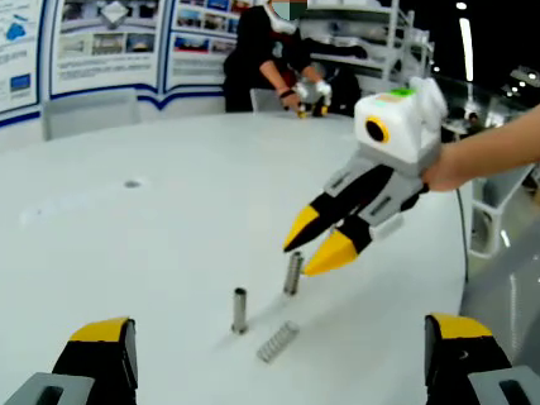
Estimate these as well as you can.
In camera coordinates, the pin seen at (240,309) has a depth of 23.1 cm.
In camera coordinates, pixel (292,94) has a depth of 136.4 cm.
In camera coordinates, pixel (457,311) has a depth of 28.3 cm.
